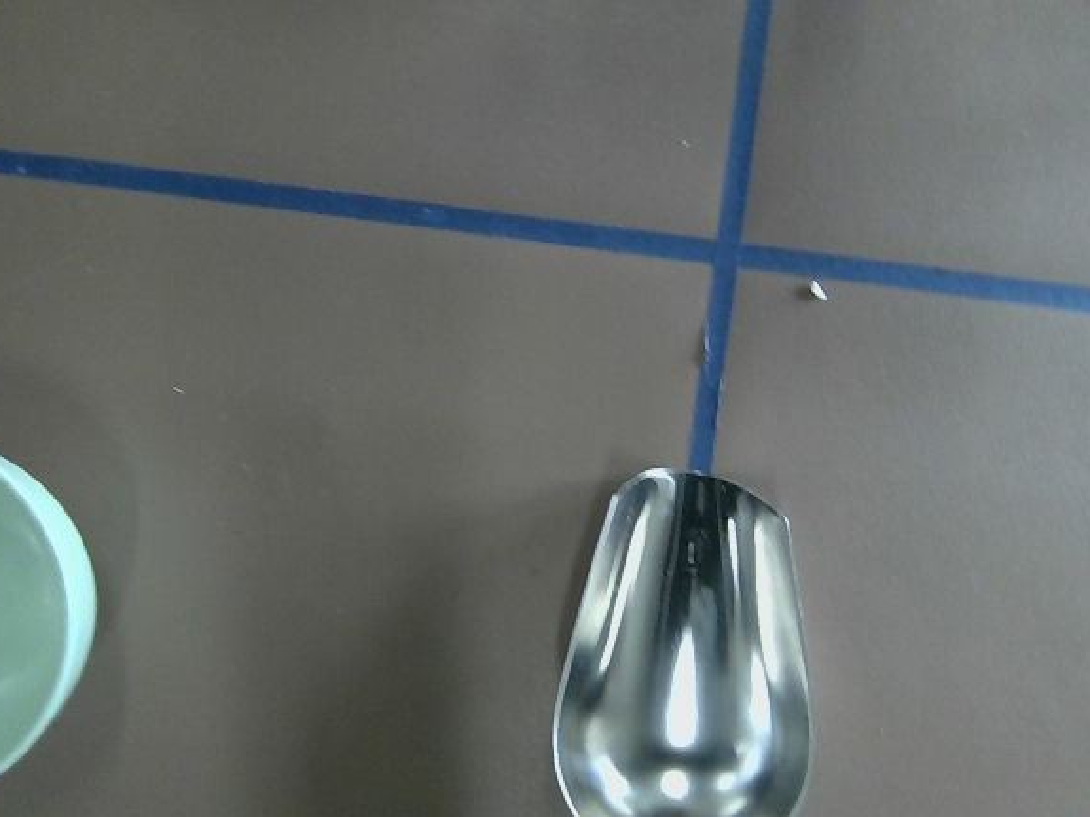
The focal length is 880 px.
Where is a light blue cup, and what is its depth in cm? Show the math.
Position in the image: (16, 563)
Edge pixels: (18, 469), (18, 759)
Size in pixels = 759 - 469 = 290 px
Actual size ≈ 11.4 cm
Depth = focal length × actual size / size in pixels = 880 × 11.4 / 290 = 34.6 cm
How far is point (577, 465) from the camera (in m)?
0.362
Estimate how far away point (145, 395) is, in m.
0.360
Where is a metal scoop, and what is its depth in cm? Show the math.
Position in the image: (683, 711)
Edge pixels: (560, 689), (806, 689)
Size in pixels = 806 - 560 = 246 px
Actual size ≈ 9.7 cm
Depth = focal length × actual size / size in pixels = 880 × 9.7 / 246 = 34.7 cm
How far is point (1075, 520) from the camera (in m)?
0.365
